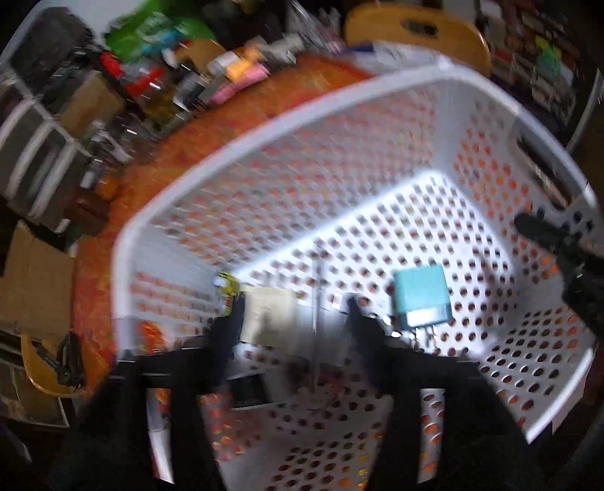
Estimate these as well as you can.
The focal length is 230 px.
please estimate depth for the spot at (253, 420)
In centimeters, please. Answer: About 15.8 centimeters
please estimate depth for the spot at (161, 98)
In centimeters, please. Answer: About 38.8 centimeters
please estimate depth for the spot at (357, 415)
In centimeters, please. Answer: About 14.6 centimeters
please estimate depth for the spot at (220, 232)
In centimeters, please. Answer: About 18.6 centimeters
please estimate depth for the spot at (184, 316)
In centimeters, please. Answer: About 16.2 centimeters
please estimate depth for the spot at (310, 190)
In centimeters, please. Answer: About 18.7 centimeters
